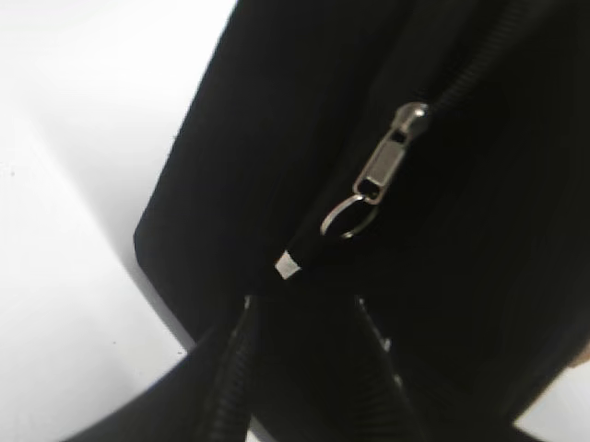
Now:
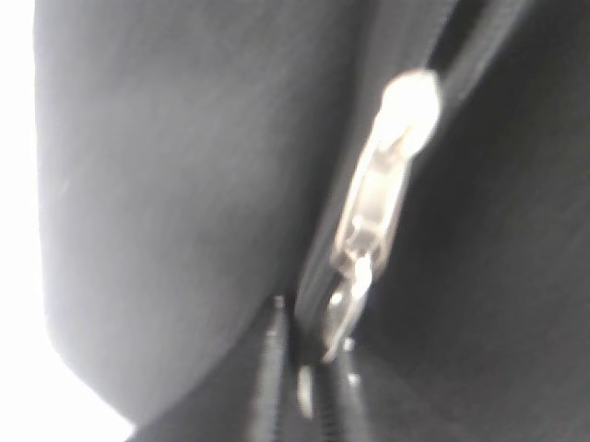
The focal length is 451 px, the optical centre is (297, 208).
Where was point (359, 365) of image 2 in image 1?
on the gripper
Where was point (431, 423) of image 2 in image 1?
on the gripper
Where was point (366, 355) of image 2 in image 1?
on the gripper
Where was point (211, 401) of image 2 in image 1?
on the gripper
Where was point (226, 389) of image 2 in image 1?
on the gripper
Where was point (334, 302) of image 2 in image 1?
moved
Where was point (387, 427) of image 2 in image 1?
on the gripper
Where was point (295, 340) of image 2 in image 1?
on the gripper
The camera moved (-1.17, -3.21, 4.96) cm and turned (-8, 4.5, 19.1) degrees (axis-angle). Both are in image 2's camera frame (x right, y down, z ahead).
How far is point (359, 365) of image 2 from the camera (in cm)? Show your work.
Match in image 1: it moves with the camera, so can't triangulate
Depth by eye ≈ 8.4 cm
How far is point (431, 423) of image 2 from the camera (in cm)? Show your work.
Match in image 1: it moves with the camera, so can't triangulate
Depth by eye ≈ 6.7 cm
